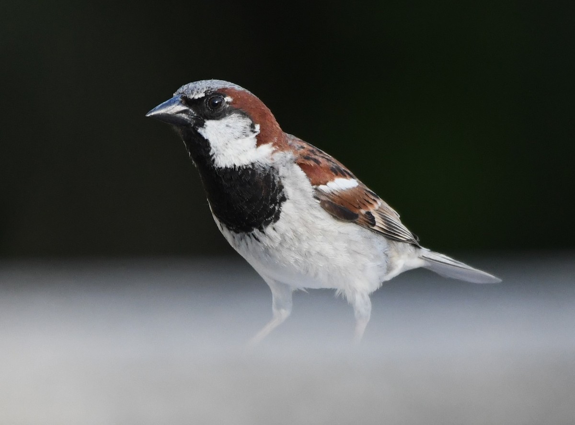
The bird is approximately 7.0 cm in width.
